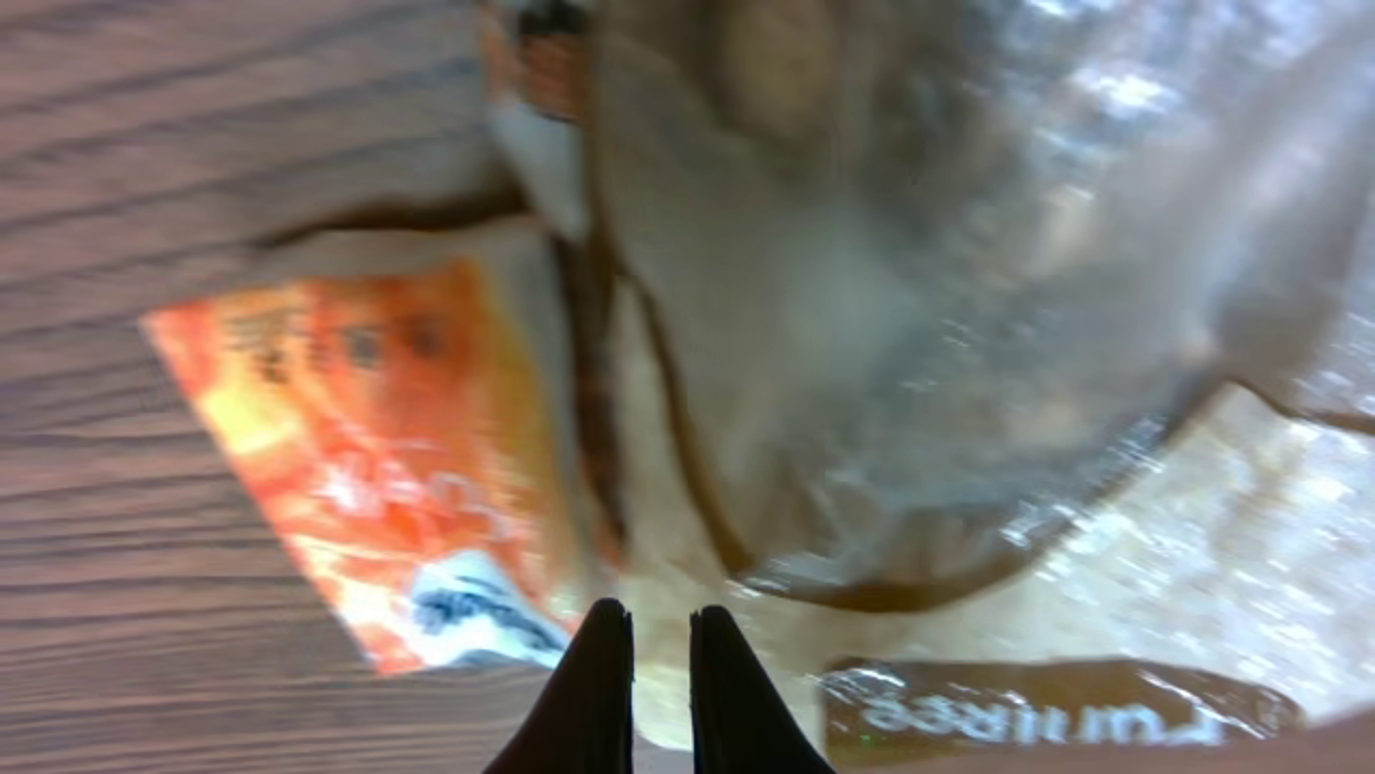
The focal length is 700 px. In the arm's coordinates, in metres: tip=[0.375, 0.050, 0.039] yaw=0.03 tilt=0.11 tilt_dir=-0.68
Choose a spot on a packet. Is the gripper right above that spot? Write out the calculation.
Packet: at (370, 366)
Where the gripper would land: (669, 525)
Gap right in the image: about -0.039 m
Gap up in the image: about 0.034 m
Image right, in the arm's axes = (cos(yaw), sin(yaw)) = (cos(0.03), sin(0.03)) = (1.000, 0.030)
Image up, in the arm's axes = (-sin(yaw), cos(yaw)) = (-0.030, 1.000)
Move = gap right * image right + gap up * image up = -0.039 * (1.000, 0.030) + 0.034 * (-0.030, 1.000) = (-0.040, 0.033) m
Target = tip + move = (0.375, 0.050) + (-0.040, 0.033) = (0.335, 0.083) m
Distance to move = sqrt((-0.040)^2 + 0.033^2) = 0.052 m
Lined up (within 0.02 m)? 0.052 >= 0.02, so no
